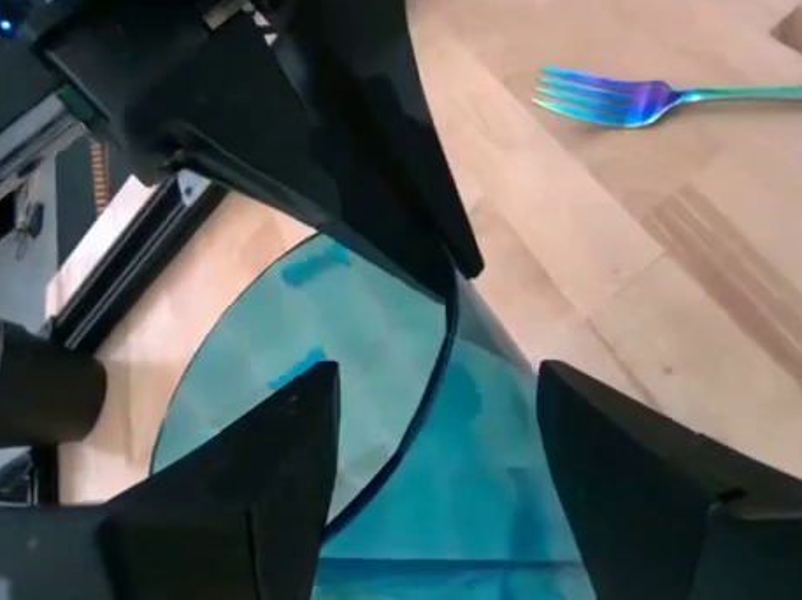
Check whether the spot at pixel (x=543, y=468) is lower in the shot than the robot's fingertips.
Yes.
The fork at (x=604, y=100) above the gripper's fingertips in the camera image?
Yes.
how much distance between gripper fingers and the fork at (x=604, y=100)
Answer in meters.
0.224 m in a straight line.
